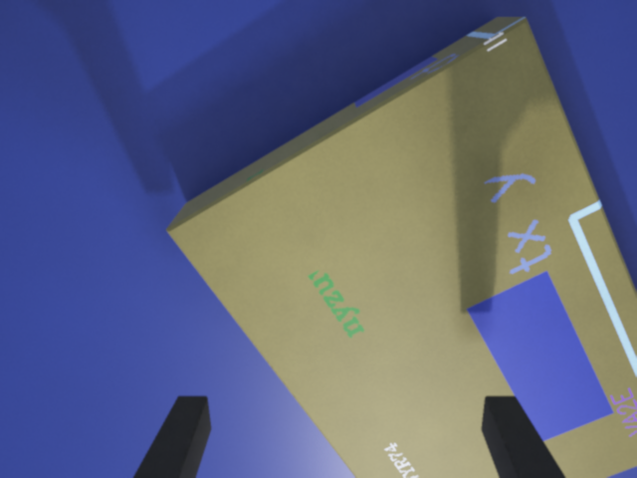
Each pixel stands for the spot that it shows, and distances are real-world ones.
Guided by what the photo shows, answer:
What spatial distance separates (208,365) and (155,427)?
3.4 cm

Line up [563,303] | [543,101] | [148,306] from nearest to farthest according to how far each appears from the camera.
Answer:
1. [543,101]
2. [563,303]
3. [148,306]

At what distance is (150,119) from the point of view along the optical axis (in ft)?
0.461

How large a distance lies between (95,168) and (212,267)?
0.154 feet

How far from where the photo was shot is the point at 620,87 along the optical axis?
0.136 metres

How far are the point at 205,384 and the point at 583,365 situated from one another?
4.67 inches

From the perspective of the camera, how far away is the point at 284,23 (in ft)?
0.428

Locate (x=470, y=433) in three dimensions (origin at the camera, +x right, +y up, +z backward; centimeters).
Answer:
(4.6, -5.9, -15.5)

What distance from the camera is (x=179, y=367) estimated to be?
0.173m

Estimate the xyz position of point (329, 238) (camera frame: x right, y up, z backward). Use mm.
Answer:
(3, 0, -130)

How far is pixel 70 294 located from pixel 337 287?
8.8 centimetres

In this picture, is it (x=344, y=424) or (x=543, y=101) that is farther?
(x=344, y=424)

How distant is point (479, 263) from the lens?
0.435 ft

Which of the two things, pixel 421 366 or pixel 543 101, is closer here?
pixel 543 101

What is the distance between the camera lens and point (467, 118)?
0.387 feet

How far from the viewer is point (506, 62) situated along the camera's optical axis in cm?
11.3

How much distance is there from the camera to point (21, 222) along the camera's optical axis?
153 mm
